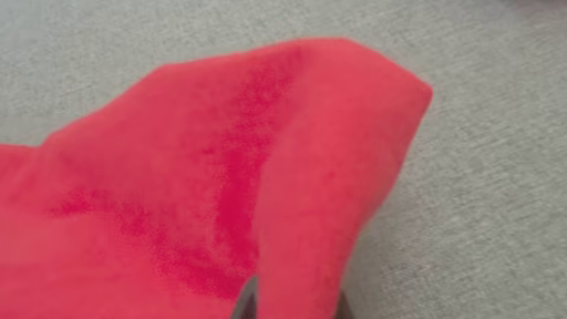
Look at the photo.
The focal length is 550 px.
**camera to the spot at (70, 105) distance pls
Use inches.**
about 8.6 in

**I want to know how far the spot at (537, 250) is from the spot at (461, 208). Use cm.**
about 2.2 cm

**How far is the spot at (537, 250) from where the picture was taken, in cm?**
about 12.6 cm

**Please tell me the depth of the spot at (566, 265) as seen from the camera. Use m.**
about 0.122 m

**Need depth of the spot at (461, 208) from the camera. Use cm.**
about 14.0 cm

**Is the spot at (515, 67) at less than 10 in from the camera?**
yes

